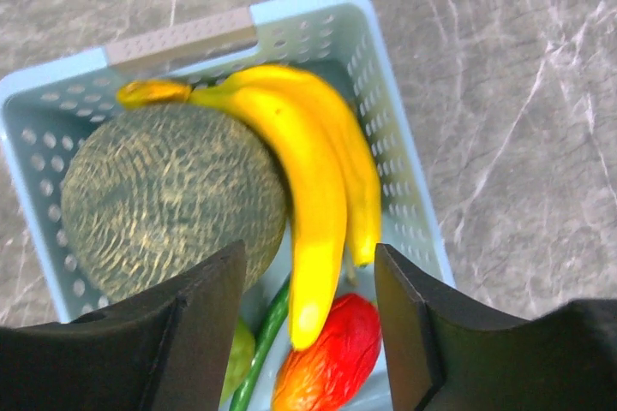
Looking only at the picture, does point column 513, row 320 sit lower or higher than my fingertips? Lower.
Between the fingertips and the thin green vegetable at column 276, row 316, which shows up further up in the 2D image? The fingertips.
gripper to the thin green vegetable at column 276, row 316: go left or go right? Left.
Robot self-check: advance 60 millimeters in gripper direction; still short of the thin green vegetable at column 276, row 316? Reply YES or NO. NO.
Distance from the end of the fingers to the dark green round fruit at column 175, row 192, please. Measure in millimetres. About 67 millimeters.
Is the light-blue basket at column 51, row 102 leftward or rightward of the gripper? Left.
